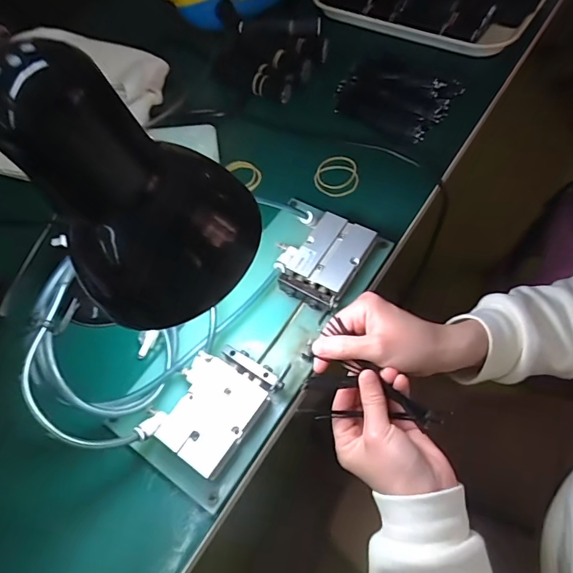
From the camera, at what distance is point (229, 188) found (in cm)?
24.7

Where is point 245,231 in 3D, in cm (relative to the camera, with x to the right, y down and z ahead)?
(-2.4, -3.2, 25.0)

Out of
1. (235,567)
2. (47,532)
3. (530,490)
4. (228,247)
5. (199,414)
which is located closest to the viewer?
(228,247)

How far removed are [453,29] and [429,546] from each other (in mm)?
615

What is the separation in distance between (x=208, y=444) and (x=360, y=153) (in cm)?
33.6

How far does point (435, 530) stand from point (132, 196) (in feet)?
0.946

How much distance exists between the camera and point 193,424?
325 mm

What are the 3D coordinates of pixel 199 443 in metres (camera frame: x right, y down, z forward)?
(-0.065, 0.117, 0.317)

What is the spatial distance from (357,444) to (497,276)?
32.78 inches

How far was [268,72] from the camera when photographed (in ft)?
1.765

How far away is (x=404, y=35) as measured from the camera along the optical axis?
58.3 centimetres

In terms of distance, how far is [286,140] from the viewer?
51.7 cm

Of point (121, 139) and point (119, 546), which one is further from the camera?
point (119, 546)

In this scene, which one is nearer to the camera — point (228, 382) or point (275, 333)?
point (228, 382)

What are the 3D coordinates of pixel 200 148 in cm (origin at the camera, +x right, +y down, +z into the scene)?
(-10.4, -16.7, 51.5)

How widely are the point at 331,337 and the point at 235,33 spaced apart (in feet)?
1.598

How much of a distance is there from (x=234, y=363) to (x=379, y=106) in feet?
1.181

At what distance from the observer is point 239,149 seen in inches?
20.31

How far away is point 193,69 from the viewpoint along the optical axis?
0.605 m

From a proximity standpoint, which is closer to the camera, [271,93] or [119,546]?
[119,546]

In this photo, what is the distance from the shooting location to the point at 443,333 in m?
0.348

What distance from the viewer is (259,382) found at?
33.7cm

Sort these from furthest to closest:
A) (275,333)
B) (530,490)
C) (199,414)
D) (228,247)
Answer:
(530,490) > (275,333) > (199,414) > (228,247)
